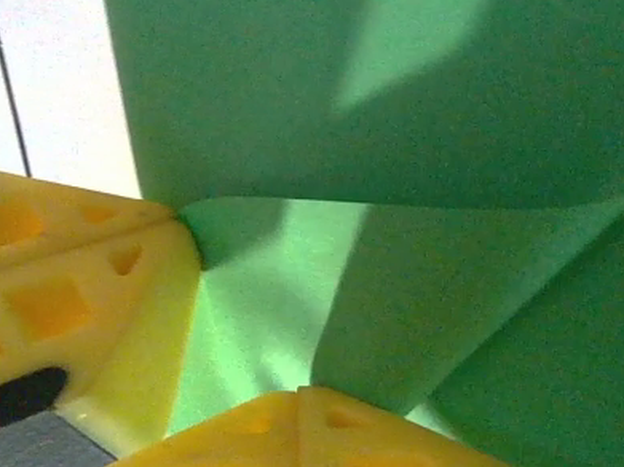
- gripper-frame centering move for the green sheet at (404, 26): Right by 1 cm / up by 6 cm.
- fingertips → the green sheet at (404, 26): 6 cm.
